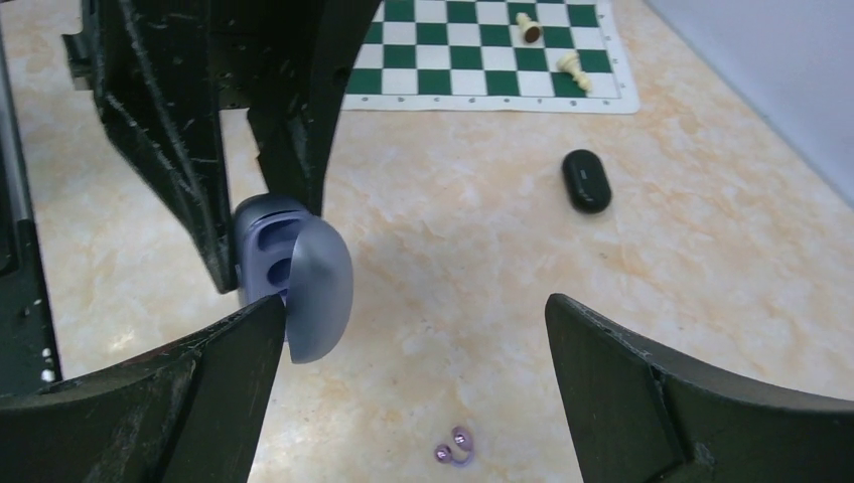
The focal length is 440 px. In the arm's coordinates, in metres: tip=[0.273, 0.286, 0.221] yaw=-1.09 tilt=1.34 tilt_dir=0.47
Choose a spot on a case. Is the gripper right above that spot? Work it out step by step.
Case: pixel (265, 244)
Going straight down, the gripper lands at: (398, 394)
Gap right in the picture ~ -0.052 m
Gap up in the picture ~ 0.018 m
Picture right, in the arm's axes = (cos(yaw), sin(yaw)) = (cos(-1.09), sin(-1.09)) = (0.462, -0.887)
Picture up, in the arm's axes = (-sin(yaw), cos(yaw)) = (0.887, 0.462)
Move = gap right * picture right + gap up * picture up = -0.052 * (0.462, -0.887) + 0.018 * (0.887, 0.462) = (-0.008, 0.054) m
Goal = tip + move = (0.273, 0.286) + (-0.008, 0.054) = (0.265, 0.340) m
Length of the move = sqrt((-0.008)**2 + 0.054**2) = 0.055 m
Lined up (within 0.02 m)? 0.055 >= 0.02, so no
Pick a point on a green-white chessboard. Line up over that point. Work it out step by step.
Green-white chessboard: pixel (474, 50)
Going straight down, the gripper lands at: (398, 394)
Gap right in the picture ~ 0.074 m
Gap up in the picture ~ 0.369 m
Picture right, in the arm's axes = (cos(yaw), sin(yaw)) = (cos(-1.09), sin(-1.09)) = (0.462, -0.887)
Picture up, in the arm's axes = (-sin(yaw), cos(yaw)) = (0.887, 0.462)
Move = gap right * picture right + gap up * picture up = 0.074 * (0.462, -0.887) + 0.369 * (0.887, 0.462) = (0.361, 0.105) m
Goal = tip + move = (0.273, 0.286) + (0.361, 0.105) = (0.634, 0.391) m
Length of the move = sqrt(0.361**2 + 0.105**2) = 0.376 m
Lined up to begin with (within 0.02 m)? 0.376 >= 0.02, so no
